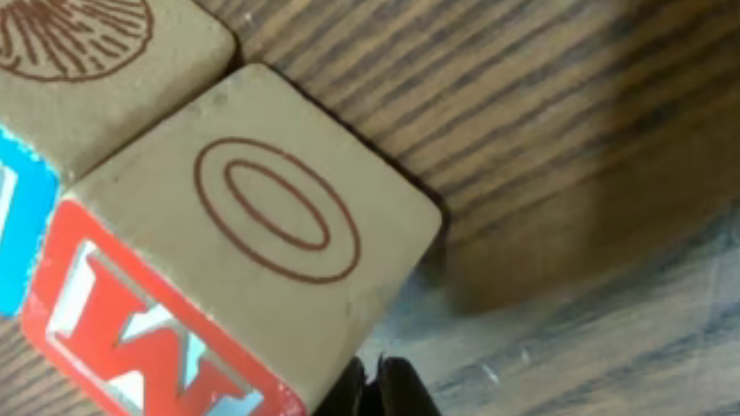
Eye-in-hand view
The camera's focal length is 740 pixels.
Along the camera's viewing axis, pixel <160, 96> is 76 millimeters out.
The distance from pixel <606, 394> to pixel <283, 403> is 49 millimeters.
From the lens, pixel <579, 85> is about 73 millimeters away.
